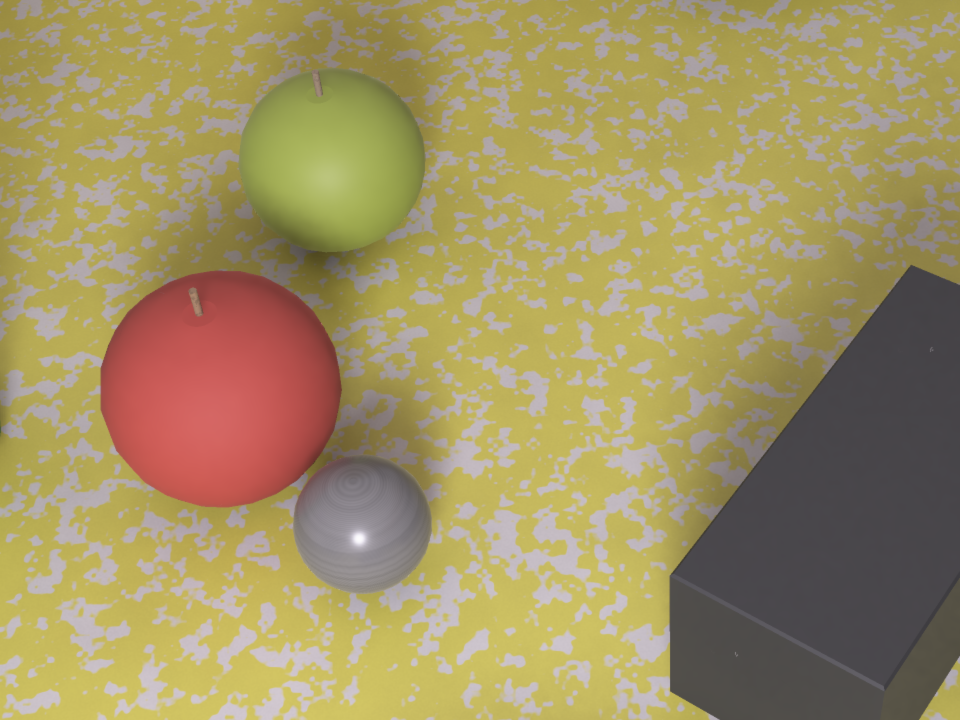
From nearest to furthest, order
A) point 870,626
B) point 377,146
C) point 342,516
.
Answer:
point 870,626
point 342,516
point 377,146

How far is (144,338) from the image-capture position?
0.54 metres

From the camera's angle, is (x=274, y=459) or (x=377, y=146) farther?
(x=377, y=146)

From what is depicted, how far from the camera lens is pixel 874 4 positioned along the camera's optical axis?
2.380ft

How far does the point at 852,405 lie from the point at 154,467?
0.21 meters

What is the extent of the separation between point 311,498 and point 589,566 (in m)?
0.09

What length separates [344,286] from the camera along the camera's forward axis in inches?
25.35

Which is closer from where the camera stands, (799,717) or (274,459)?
(799,717)

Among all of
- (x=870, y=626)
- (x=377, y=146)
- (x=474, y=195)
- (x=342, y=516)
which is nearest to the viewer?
(x=870, y=626)

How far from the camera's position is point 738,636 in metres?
0.47

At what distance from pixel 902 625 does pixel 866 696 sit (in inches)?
0.82

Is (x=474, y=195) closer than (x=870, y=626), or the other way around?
(x=870, y=626)

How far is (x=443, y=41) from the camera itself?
73.3cm

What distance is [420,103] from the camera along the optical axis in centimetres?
70.8

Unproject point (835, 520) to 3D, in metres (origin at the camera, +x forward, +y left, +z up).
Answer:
(0.483, -0.097, -0.044)

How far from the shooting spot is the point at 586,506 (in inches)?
22.42

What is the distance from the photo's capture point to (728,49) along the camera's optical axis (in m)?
0.71

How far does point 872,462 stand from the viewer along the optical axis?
495 mm

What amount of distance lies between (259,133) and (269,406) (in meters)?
0.13

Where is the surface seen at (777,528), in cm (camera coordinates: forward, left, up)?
(48.3, -8.1, -4.6)

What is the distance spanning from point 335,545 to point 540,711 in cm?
7.8

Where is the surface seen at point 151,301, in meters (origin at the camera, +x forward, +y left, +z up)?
(0.554, 0.103, 0.018)

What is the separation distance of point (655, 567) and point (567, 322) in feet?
0.36
